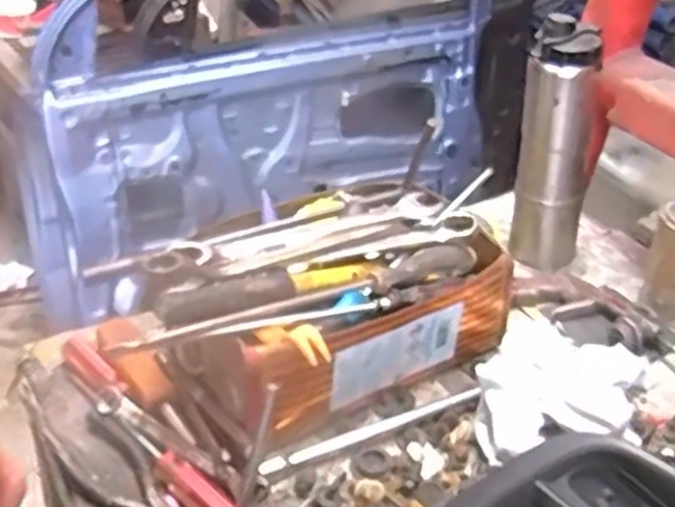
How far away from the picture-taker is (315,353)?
58.3 cm

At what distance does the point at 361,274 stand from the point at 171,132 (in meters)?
1.004

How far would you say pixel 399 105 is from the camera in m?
1.698

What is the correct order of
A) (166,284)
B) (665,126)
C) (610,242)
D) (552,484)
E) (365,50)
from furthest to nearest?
1. (365,50)
2. (610,242)
3. (665,126)
4. (166,284)
5. (552,484)

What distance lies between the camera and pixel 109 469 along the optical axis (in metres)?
0.626

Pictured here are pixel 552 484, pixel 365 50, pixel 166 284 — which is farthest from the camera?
pixel 365 50

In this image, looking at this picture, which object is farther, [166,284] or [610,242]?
[610,242]

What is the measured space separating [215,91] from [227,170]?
0.158 metres

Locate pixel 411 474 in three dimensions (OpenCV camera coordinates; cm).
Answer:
(5.6, 15.8, 61.2)

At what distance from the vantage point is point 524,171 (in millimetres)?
798

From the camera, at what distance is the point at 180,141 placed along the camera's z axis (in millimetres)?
1574

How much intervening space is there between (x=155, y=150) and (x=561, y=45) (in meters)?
1.014

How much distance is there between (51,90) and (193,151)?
0.276m

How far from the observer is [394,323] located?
0.629 metres

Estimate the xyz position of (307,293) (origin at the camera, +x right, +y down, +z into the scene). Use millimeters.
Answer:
(-22, 29, 636)

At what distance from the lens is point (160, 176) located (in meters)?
1.578

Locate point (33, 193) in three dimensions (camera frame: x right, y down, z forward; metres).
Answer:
(-0.578, -0.121, 1.605)

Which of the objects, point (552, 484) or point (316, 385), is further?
point (316, 385)

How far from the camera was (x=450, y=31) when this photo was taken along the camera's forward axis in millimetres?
1706

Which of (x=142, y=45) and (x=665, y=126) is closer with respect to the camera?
(x=665, y=126)

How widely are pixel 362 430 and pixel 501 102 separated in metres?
1.415

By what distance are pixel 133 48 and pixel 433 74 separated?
0.637m

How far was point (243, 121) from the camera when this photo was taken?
160.3 centimetres
